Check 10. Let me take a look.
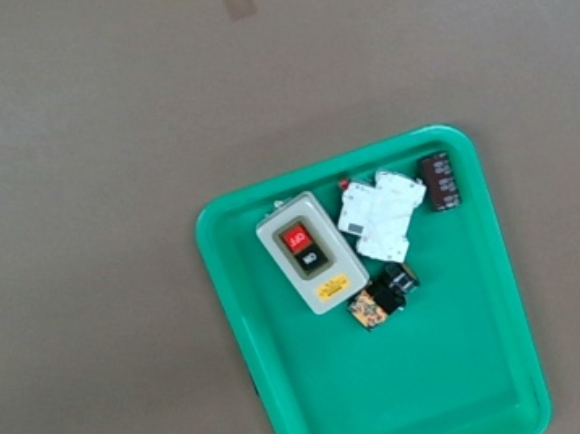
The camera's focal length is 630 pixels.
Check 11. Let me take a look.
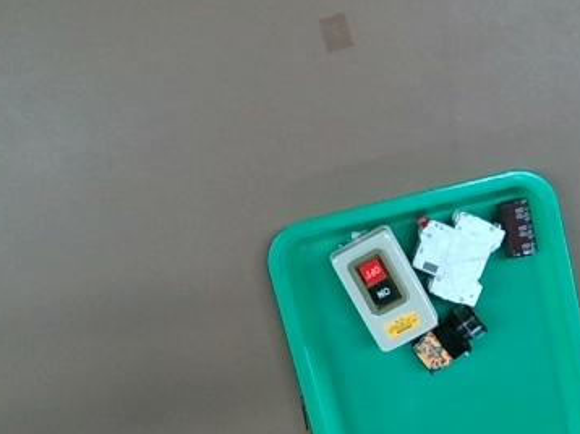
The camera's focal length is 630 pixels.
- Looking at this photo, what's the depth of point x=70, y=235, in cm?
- About 59.7 centimeters.
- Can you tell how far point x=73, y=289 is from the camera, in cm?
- About 60.2 centimeters.
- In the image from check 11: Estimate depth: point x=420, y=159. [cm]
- About 55.4 centimeters.
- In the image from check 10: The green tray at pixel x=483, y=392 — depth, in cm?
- About 60.4 centimeters.
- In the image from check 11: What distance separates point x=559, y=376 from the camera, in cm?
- About 55.9 centimeters.
